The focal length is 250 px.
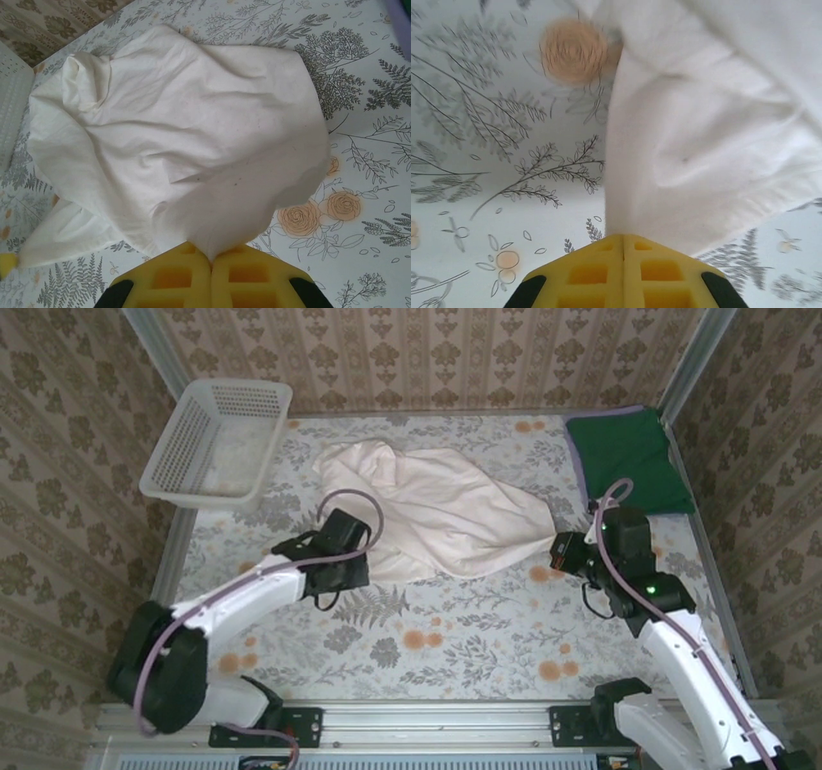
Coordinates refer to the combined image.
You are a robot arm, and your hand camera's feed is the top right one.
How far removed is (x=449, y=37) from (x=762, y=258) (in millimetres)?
237

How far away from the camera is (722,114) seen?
14.4 cm

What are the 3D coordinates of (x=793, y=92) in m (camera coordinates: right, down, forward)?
(0.098, -0.035, 0.139)

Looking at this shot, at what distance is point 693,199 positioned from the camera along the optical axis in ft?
0.485

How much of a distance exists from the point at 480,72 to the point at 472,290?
4.97 inches

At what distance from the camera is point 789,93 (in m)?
0.140

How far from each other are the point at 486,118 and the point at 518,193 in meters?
0.047

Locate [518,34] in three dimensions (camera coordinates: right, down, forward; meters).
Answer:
(-0.058, -0.069, 0.144)

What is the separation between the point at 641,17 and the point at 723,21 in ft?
0.138

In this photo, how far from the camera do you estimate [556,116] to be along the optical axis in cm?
14.8

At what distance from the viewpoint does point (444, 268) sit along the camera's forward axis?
0.468 ft

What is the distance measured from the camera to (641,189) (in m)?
0.136

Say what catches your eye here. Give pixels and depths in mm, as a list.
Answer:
- cloth [694,148]: 145 mm

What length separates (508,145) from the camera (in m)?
0.145

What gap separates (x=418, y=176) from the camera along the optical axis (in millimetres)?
139
